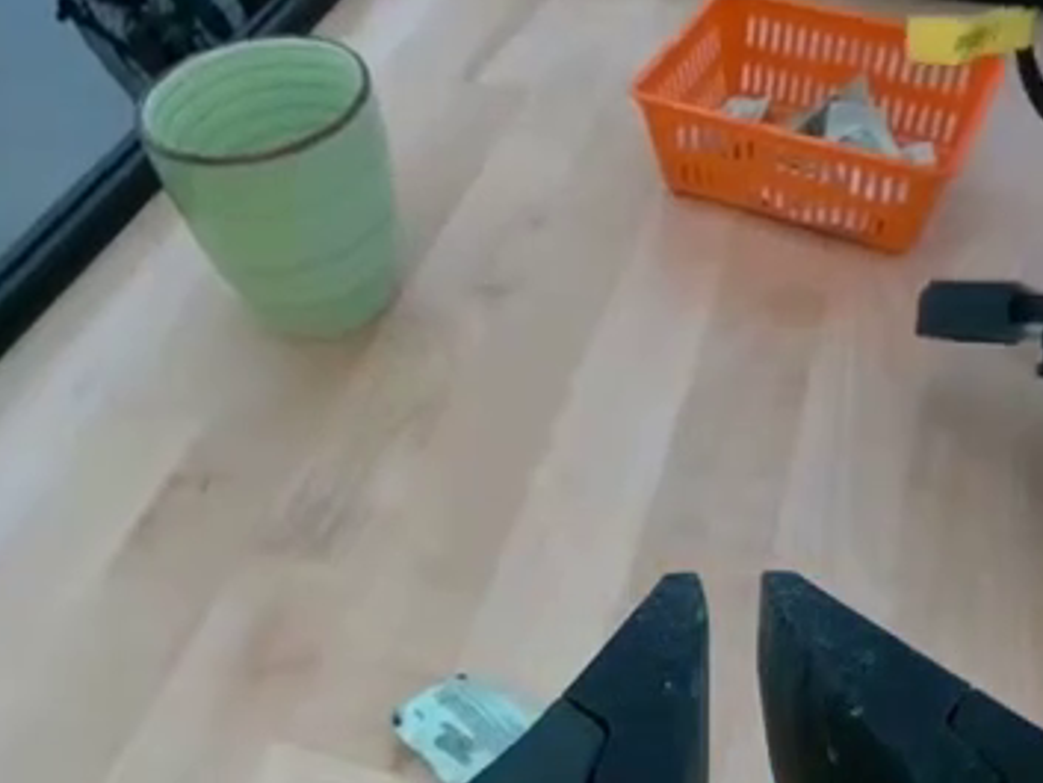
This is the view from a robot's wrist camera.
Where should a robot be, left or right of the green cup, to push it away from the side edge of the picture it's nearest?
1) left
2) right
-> 1
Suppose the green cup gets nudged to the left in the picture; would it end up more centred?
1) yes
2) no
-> 2
